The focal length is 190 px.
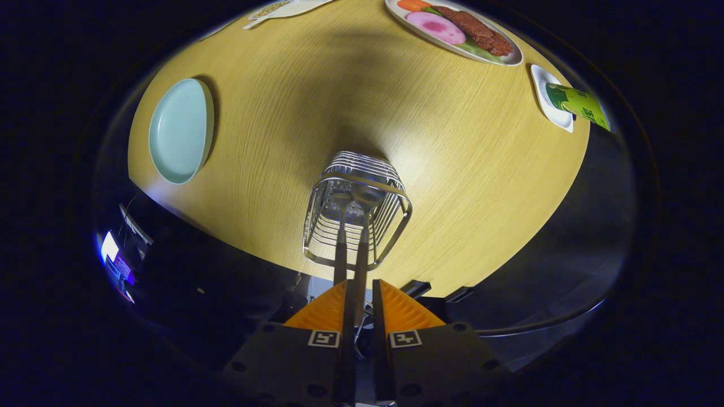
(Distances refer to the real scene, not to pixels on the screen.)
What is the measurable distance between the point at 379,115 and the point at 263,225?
24.9 centimetres

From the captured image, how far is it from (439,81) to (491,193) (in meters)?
0.192

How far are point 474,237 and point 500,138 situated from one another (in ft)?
0.629

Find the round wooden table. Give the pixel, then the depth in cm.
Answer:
[452,169], 21.4 cm

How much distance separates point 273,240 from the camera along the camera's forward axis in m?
0.282

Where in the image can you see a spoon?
[362,243]

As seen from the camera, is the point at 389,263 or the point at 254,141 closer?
the point at 254,141

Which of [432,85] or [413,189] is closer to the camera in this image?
[432,85]

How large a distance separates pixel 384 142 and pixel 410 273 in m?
0.273

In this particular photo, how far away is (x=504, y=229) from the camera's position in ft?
0.902

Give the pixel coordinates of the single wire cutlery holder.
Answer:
[356, 212]

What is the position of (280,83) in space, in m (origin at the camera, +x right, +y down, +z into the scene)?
(-0.102, -0.172, 0.148)

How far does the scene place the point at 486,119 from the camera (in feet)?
0.566

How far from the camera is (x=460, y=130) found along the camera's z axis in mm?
184

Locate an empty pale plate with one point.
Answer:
(180,131)

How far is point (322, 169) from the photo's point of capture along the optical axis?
0.216m

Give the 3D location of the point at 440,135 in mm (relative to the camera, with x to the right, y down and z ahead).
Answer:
(86, -101, 190)

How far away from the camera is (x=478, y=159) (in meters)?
0.203

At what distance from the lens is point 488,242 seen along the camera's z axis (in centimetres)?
29.1

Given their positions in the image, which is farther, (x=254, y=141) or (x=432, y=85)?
(x=254, y=141)

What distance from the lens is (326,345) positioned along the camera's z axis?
55mm
